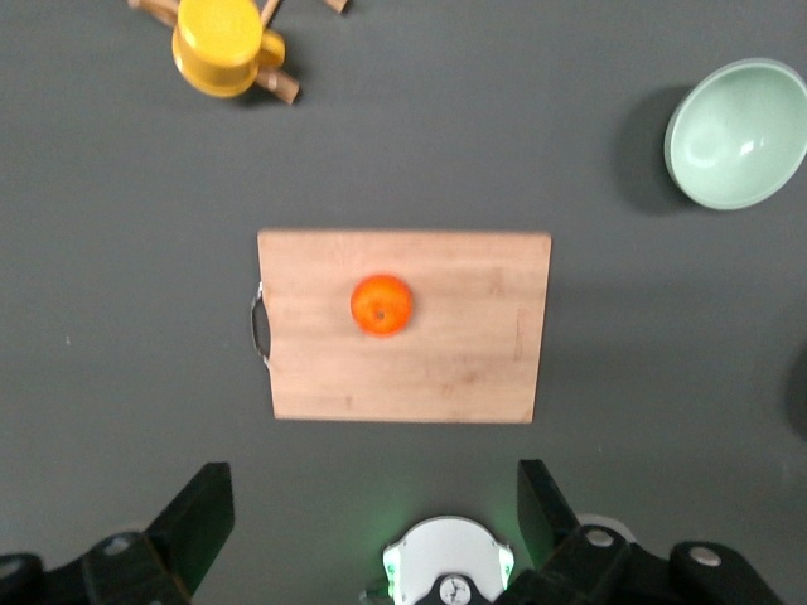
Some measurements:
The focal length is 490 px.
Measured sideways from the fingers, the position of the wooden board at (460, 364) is 7.5 cm right.
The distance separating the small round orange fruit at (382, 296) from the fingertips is 35.9 cm.
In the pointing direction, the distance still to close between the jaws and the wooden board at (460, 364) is 43.0 cm.
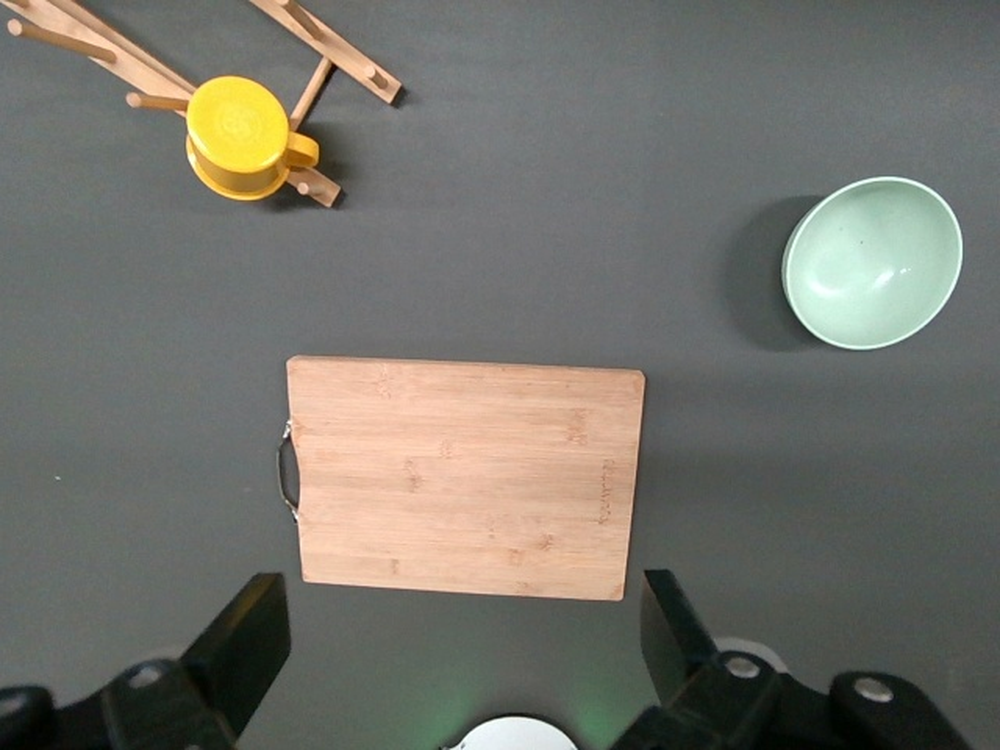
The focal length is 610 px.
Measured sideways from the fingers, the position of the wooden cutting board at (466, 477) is 2.7 cm left.
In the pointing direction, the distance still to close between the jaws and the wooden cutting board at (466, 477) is 41.4 cm.
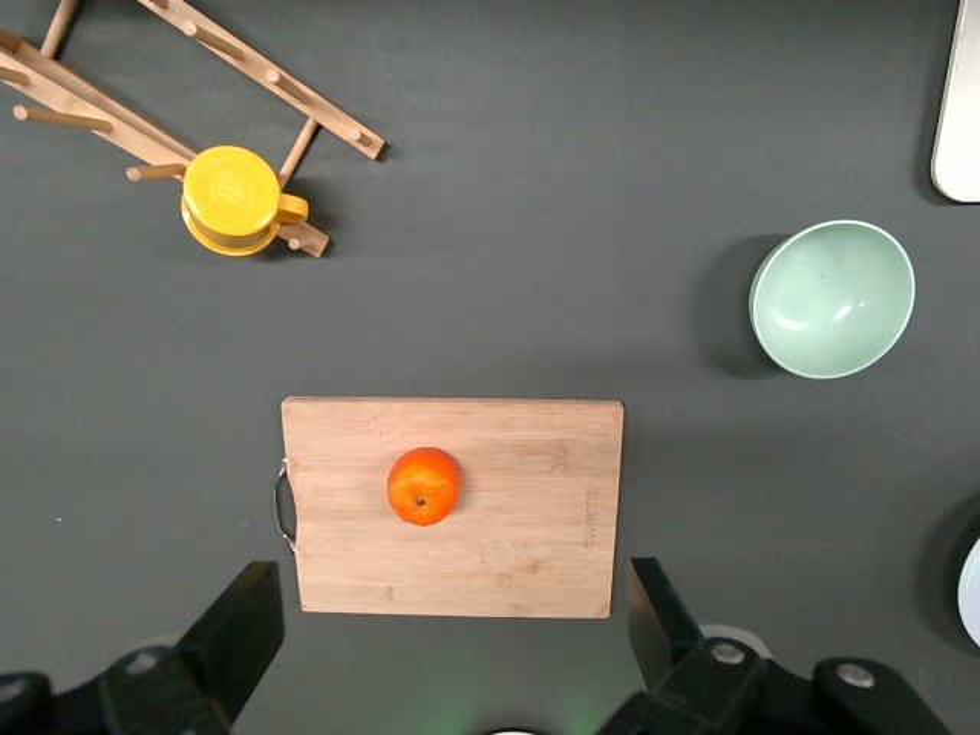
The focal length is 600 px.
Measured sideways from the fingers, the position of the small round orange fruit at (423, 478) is 5.4 cm left.
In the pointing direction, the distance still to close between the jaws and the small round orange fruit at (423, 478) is 36.6 cm.
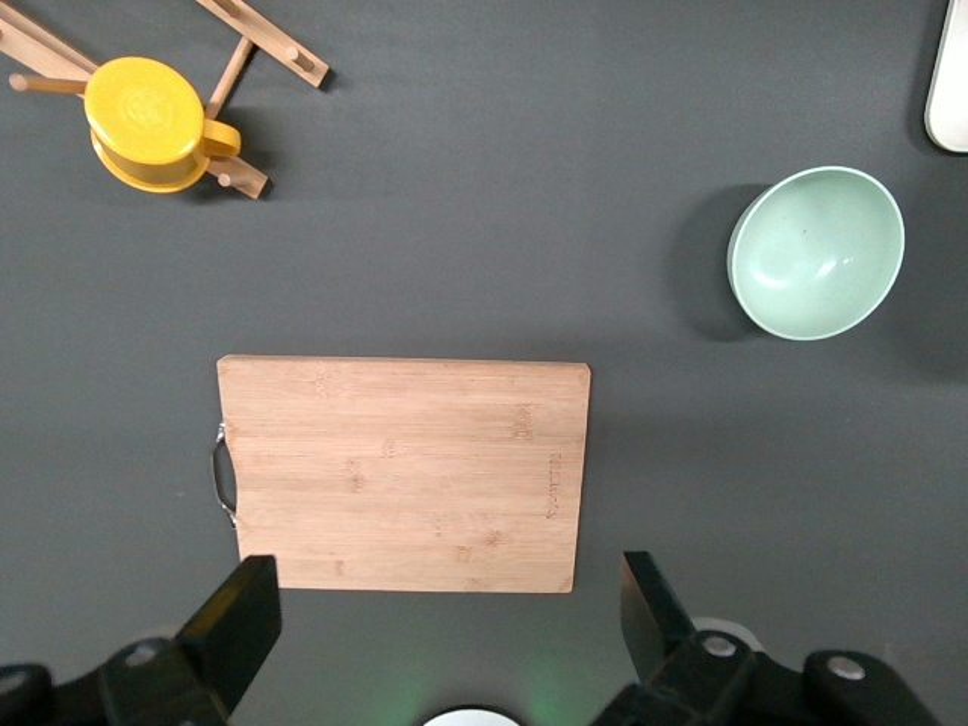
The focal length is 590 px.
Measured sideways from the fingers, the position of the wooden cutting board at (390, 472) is 8.1 cm left.
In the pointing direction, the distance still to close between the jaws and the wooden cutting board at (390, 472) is 37.8 cm.
